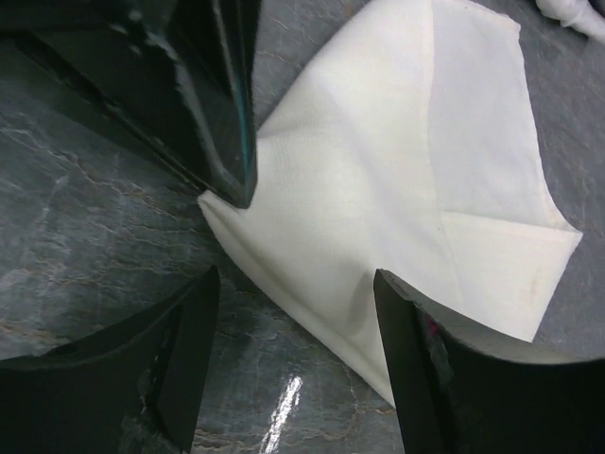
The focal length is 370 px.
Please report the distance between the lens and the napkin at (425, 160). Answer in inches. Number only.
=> 9.2
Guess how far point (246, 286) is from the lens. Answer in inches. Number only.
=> 6.4
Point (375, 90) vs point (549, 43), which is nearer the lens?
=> point (375, 90)
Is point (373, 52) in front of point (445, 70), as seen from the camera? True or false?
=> true
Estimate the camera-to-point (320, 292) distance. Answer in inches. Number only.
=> 6.5
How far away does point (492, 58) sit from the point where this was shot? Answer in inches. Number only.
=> 12.0
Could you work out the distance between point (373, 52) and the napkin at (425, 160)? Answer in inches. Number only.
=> 2.9
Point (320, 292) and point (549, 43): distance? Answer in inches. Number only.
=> 15.4
